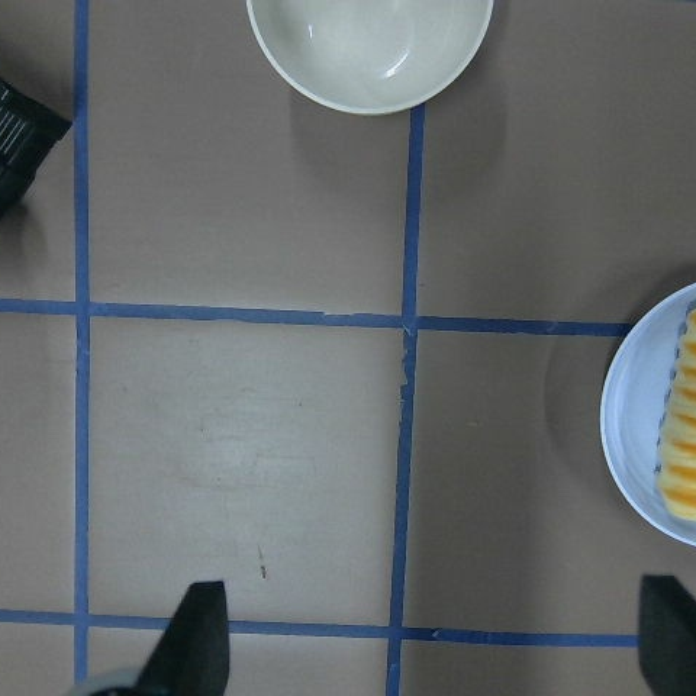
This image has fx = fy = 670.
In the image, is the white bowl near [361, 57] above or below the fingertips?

Above.

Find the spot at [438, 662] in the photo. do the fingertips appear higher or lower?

Higher.

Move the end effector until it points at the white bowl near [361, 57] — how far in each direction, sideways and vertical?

Left: 2.5 cm, then up: 22.4 cm.

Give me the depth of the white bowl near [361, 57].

46.5 cm.

